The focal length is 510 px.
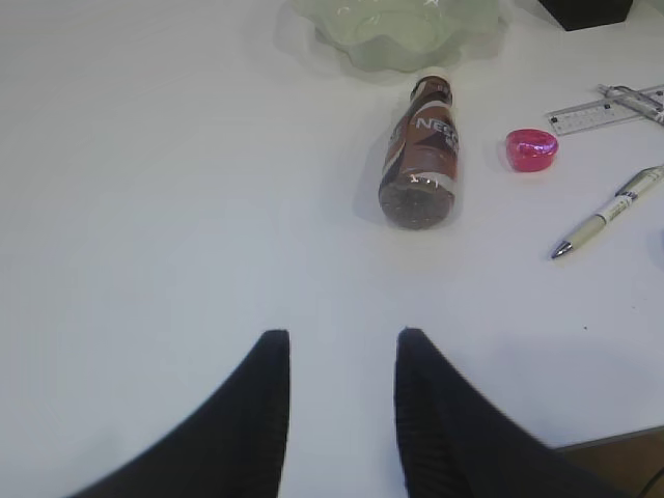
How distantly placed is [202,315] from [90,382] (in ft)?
0.273

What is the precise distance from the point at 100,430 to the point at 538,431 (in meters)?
0.275

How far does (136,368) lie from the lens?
35.1 cm

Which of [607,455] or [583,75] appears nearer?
[607,455]

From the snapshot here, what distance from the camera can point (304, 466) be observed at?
309 mm

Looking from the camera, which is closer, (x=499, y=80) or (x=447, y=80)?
(x=447, y=80)

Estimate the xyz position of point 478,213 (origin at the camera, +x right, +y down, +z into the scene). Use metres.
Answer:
(0.120, -0.016, 0.419)

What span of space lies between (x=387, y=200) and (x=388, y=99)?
0.529 feet

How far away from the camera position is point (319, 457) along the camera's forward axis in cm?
31.2

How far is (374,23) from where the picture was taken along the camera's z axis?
0.590 meters

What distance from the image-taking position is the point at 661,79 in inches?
20.09

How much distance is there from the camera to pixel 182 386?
13.47 inches

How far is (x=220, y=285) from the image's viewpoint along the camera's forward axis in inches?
15.25

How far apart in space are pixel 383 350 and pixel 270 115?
0.869ft

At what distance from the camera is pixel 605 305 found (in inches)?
14.37

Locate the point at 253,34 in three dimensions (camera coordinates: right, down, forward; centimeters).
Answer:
(-9.0, -22.5, 58.5)

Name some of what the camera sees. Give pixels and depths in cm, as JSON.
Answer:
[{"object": "bottle", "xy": [420, 157], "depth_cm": 38.0}]

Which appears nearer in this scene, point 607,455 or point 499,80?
point 607,455
